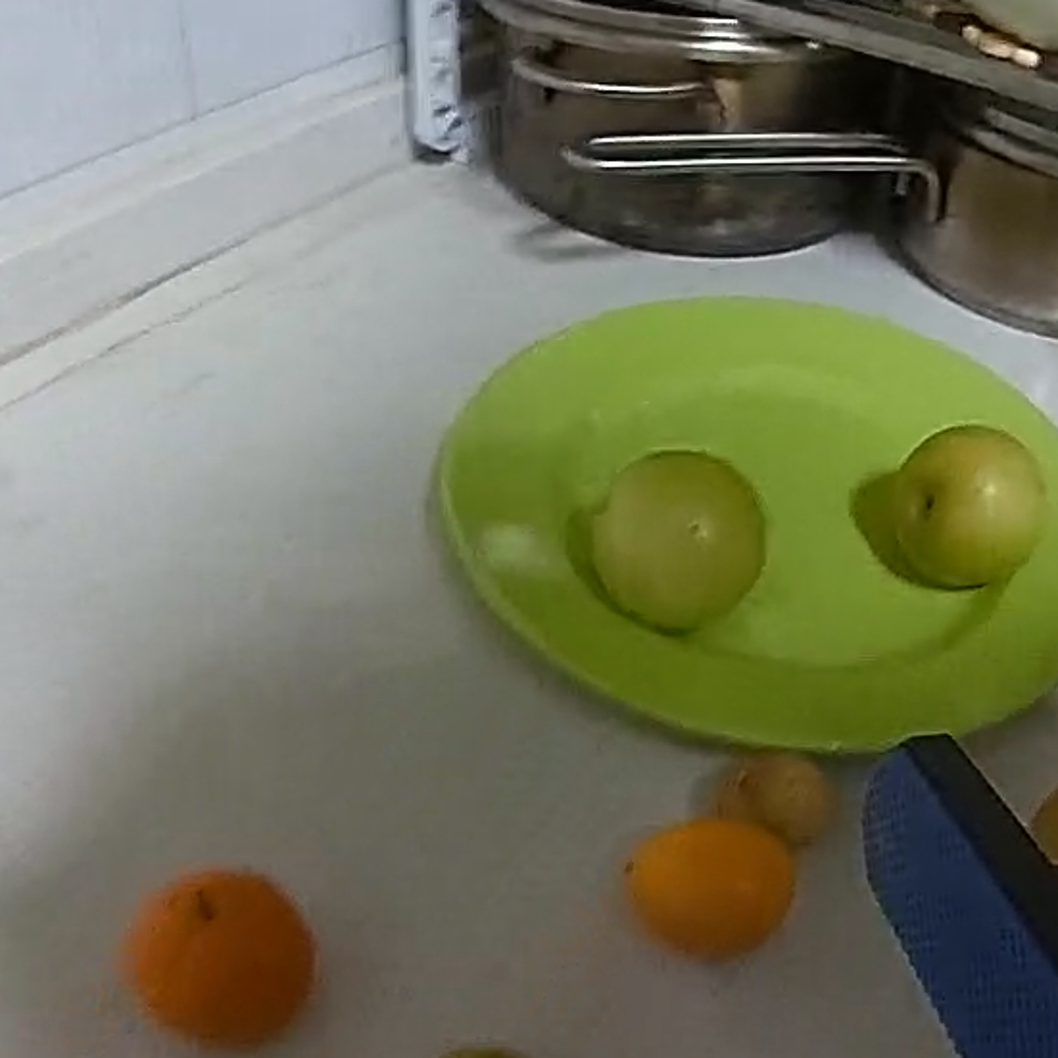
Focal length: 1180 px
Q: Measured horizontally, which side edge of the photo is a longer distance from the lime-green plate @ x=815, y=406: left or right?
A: left
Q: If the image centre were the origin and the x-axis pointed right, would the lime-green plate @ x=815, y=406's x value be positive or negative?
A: positive
